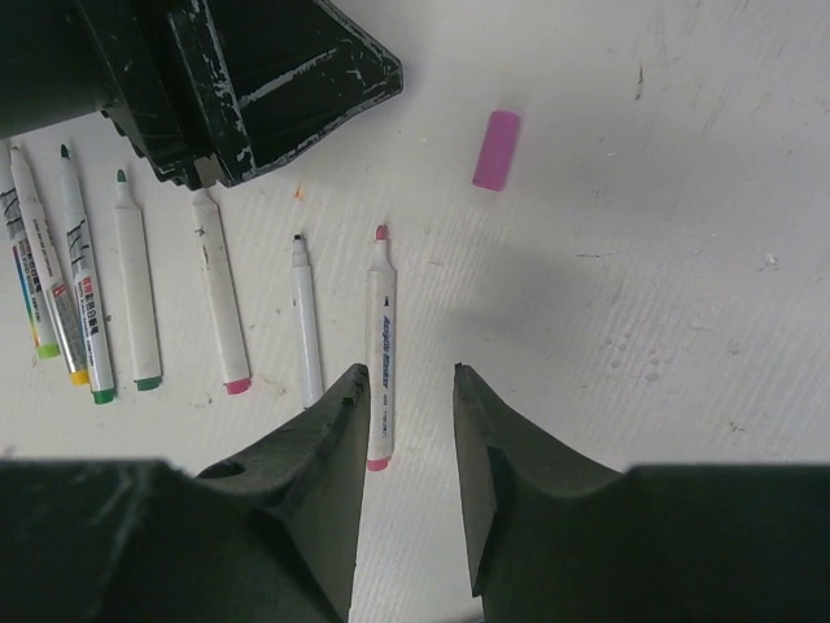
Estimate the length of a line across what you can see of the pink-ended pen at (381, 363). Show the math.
Actual size ≈ 11.1 cm
Edge pixels: (381, 225), (381, 470)
Size in pixels = 470 - 225 = 245 px
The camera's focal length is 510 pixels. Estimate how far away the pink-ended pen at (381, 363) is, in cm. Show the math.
Depth = focal length · actual size / size in pixels = 510 · 11.1 / 245 = 23.1 cm
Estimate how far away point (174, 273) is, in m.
0.25
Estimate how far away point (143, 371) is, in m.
0.25
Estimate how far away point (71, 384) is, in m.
0.28
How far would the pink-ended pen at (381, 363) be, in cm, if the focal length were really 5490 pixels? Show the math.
Depth = focal length · actual size / size in pixels = 5490 · 11.1 / 245 = 248.7 cm
